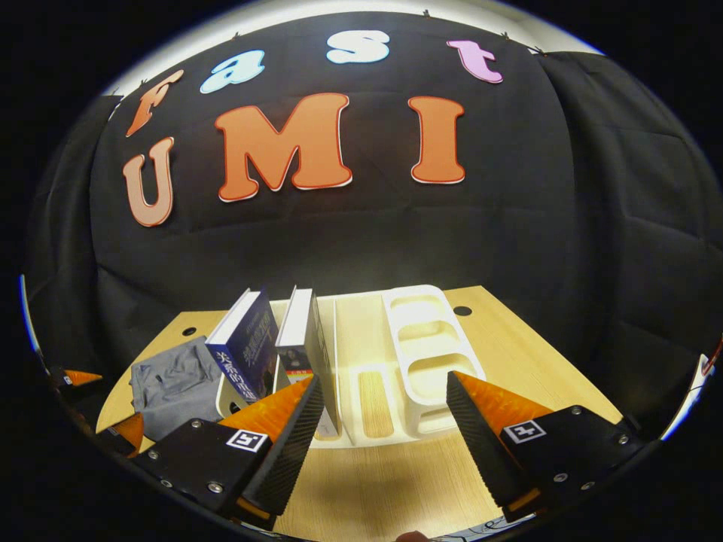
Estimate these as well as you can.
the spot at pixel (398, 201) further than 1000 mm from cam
No
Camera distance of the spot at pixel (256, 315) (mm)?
293
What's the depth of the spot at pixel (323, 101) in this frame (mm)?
436
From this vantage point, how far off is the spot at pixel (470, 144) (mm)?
511
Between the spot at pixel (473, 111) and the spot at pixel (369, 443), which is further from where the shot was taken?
spot at pixel (473, 111)
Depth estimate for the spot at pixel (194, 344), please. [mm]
467
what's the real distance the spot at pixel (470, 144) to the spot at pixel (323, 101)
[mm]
395
